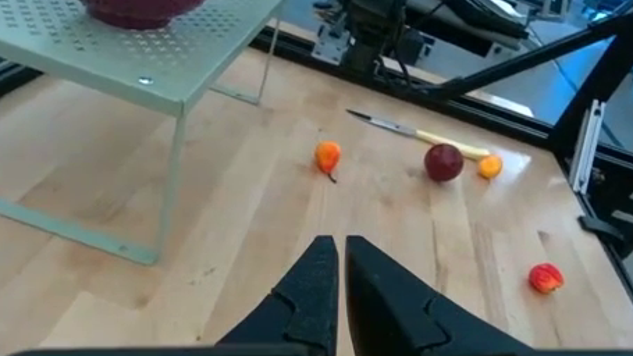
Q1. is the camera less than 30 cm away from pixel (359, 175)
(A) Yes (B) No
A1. (B) No

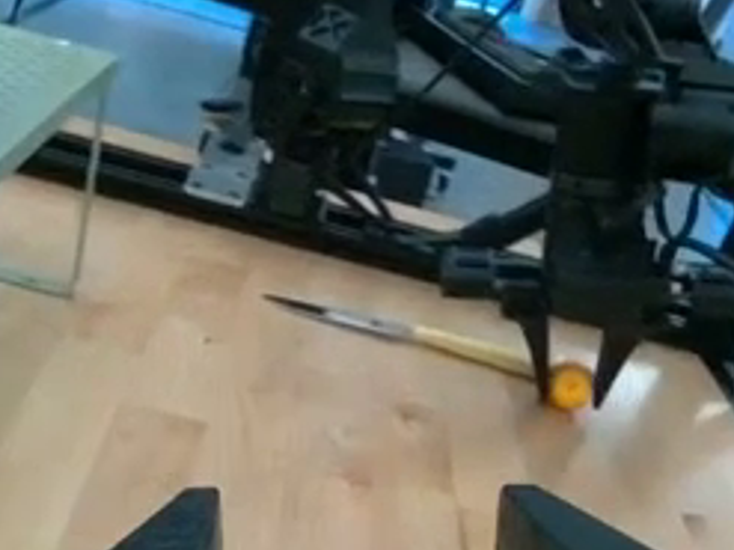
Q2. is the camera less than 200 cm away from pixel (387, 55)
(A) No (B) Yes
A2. (B) Yes

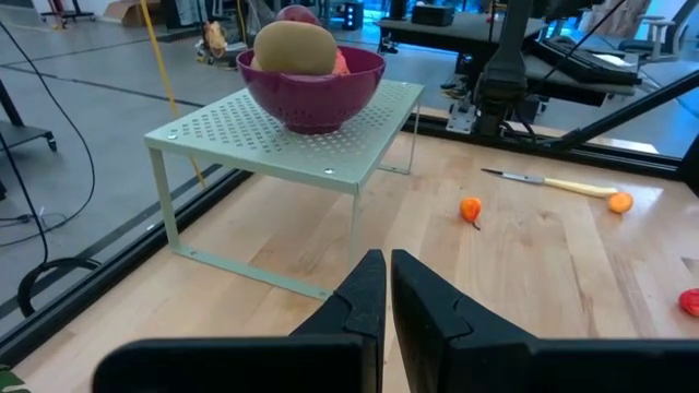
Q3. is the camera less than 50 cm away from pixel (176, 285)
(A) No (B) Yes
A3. (B) Yes

